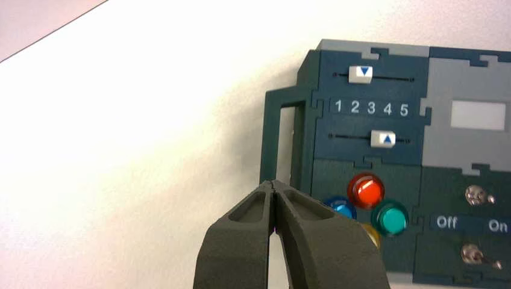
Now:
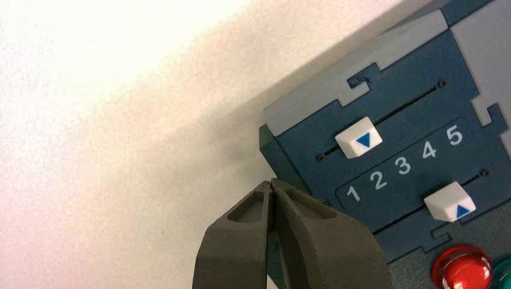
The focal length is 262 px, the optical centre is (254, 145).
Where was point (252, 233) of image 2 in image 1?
on the gripper
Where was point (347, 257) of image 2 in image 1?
on the gripper
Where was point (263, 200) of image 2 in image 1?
on the gripper
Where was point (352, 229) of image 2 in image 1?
on the gripper
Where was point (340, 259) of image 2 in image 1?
on the gripper
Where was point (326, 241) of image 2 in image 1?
on the gripper
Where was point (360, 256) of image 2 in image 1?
on the gripper
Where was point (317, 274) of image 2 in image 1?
on the gripper
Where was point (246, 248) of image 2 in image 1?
on the gripper
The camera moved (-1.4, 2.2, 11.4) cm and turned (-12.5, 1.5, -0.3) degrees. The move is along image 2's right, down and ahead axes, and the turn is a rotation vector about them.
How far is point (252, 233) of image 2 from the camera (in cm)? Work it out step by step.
Same point in image 1: it moves with the camera, so can't triangulate
Estimated depth ≈ 8.0 cm
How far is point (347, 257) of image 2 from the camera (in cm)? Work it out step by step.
Same point in image 1: it moves with the camera, so can't triangulate
Estimated depth ≈ 7.0 cm
